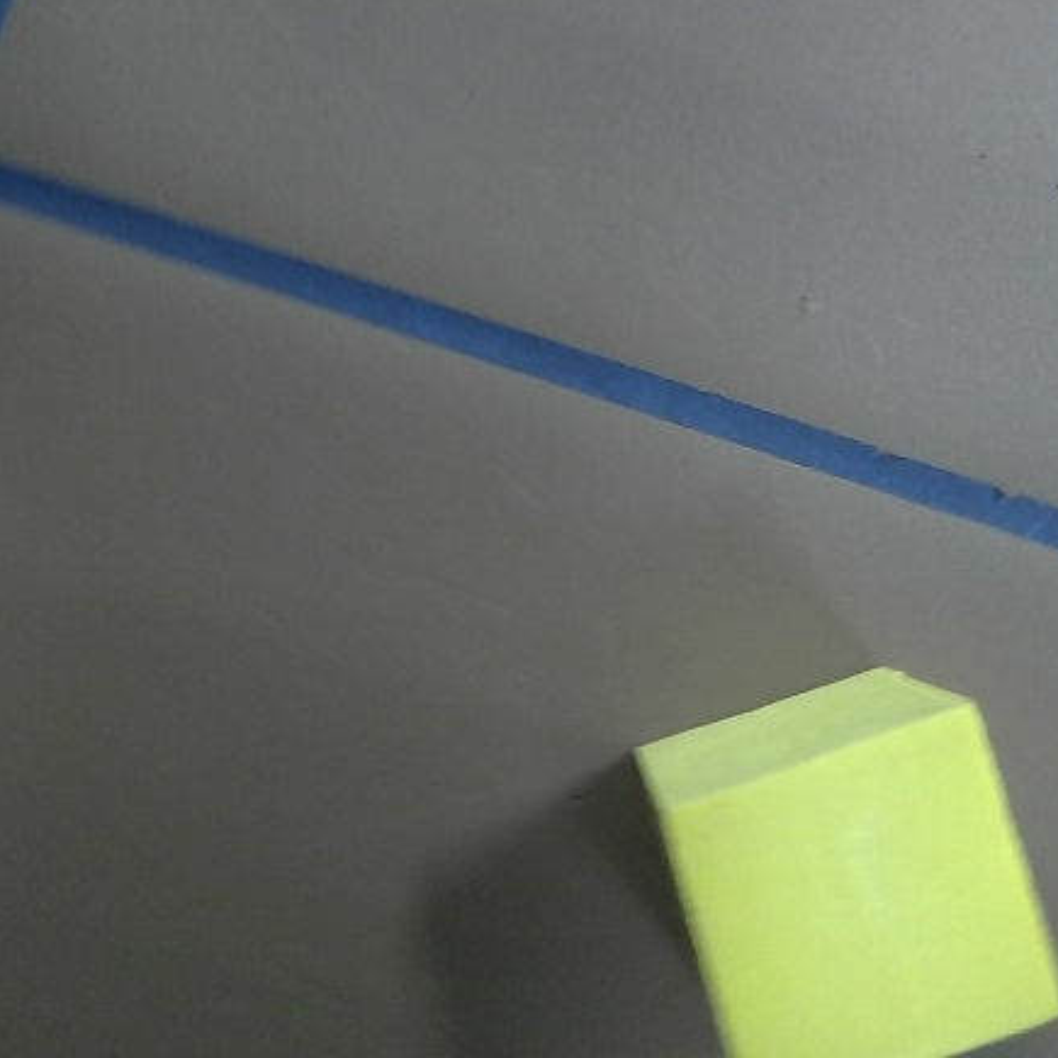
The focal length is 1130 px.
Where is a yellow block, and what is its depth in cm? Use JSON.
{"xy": [840, 825], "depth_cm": 20.8}
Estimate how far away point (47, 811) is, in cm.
25.5
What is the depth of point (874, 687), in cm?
25.5
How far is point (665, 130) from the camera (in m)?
0.274
